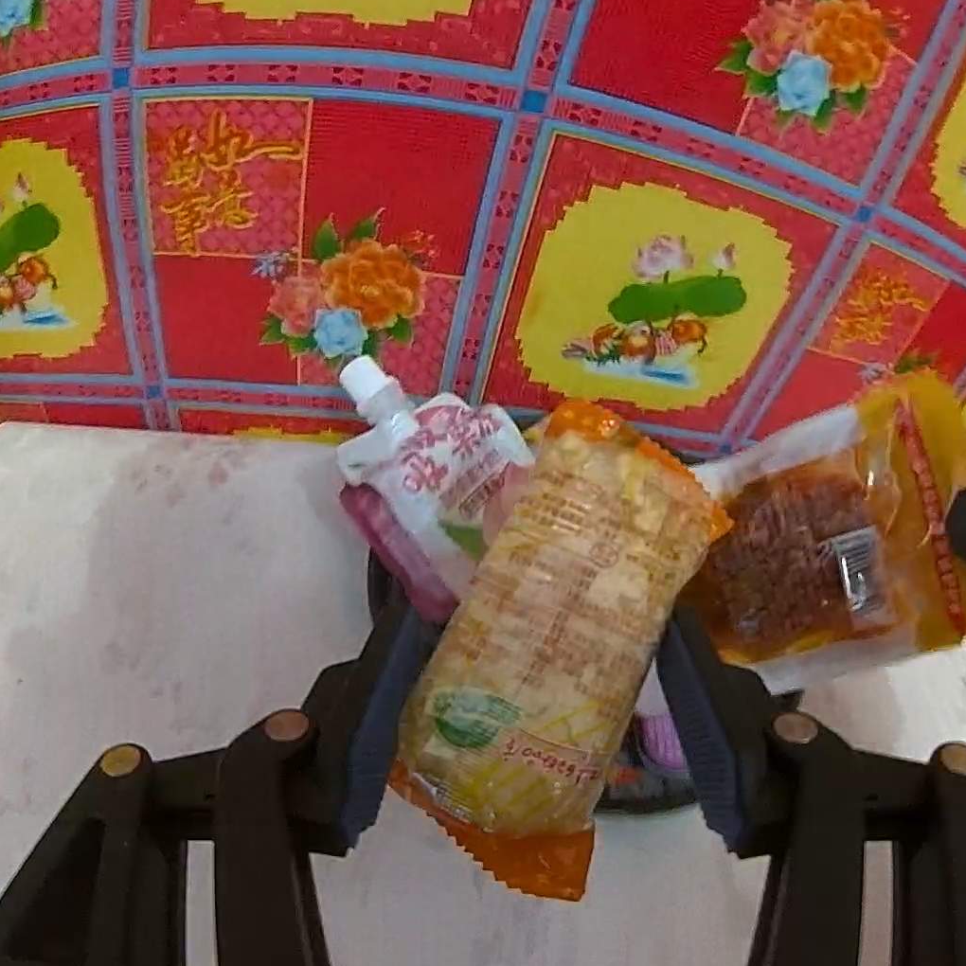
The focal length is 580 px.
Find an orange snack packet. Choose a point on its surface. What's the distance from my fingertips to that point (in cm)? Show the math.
Where the fingertips would meet: at (533, 614), depth ≈ 13.1 cm
Orange snack packet: at (519, 709), depth ≈ 9.8 cm
Forward = object depth - fingertip depth = 9.8 - 13.1 = -3.3 cm
Right of the fingertips ≈ -0.3 cm
Down from the fingertips ≈ 1.0 cm
Distance = sqrt(forward^2 + right^2 + down^2) = sqrt((-3.3)^2 + (-0.3)^2 + 1.0^2) = 3.5 cm
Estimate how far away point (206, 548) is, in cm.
19.3
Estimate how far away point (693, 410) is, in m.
0.282
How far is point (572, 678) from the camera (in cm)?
10.2
